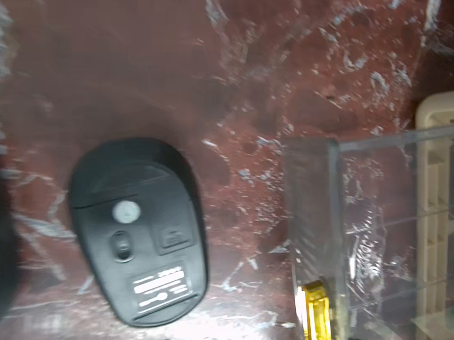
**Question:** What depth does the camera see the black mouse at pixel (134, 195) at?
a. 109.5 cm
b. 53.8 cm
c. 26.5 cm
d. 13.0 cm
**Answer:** d. 13.0 cm

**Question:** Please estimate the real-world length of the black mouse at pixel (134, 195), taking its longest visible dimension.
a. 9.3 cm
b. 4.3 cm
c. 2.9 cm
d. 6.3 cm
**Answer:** a. 9.3 cm

